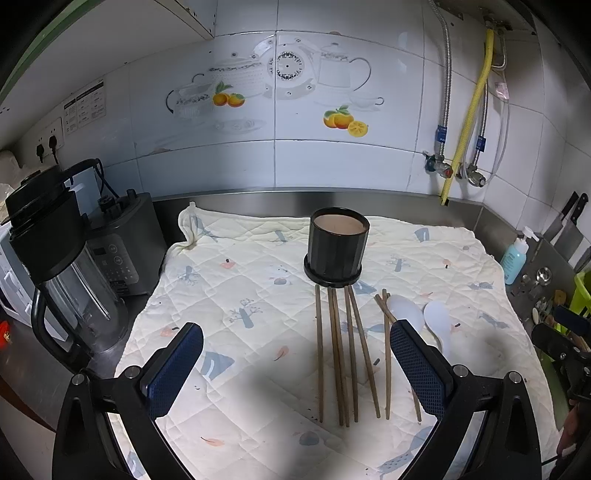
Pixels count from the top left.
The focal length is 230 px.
Operator: I need the width of the black holder @ column 335, row 254.
A: 0.062 m
B: 0.149 m
C: 0.040 m
D: 0.096 m
Robot: D: 0.096 m
Operator: What is the real-world size of the black holder @ column 335, row 254 at its longest?
A: 0.152 m
B: 0.097 m
Robot: A: 0.152 m
Operator: Depth to the black holder @ column 335, row 254, please.
A: 0.238 m
B: 0.155 m
C: 0.366 m
D: 0.101 m
Robot: C: 0.366 m
Operator: Give me the direct distance from the wooden chopstick @ column 351, row 295 to the quilted cloth @ column 243, row 417.
A: 0.264 m
B: 0.519 m
Robot: A: 0.264 m
Operator: camera to the wooden chopstick @ column 351, row 295 distance pls
A: 0.259 m
B: 0.577 m
C: 0.861 m
D: 0.387 m
Robot: D: 0.387 m
